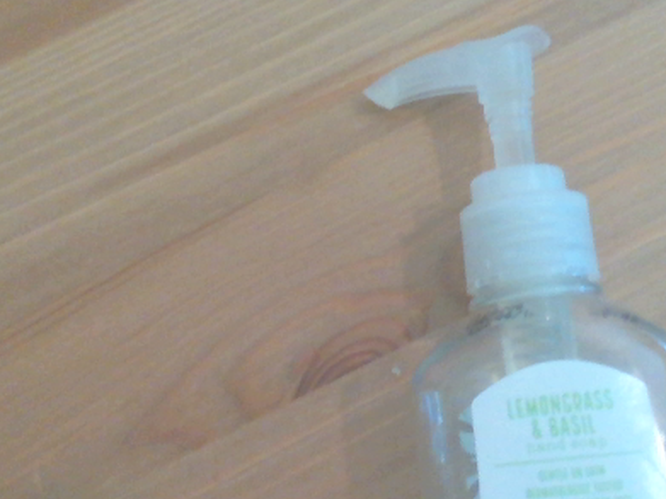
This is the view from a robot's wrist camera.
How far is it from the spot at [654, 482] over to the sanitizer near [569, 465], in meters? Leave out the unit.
0.016
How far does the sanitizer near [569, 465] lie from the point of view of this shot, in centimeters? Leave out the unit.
19.1
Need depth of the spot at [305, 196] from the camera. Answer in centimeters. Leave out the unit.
24.1
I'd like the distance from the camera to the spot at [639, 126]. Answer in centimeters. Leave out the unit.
23.8
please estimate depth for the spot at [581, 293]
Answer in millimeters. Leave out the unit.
205
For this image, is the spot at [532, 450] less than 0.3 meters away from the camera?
yep
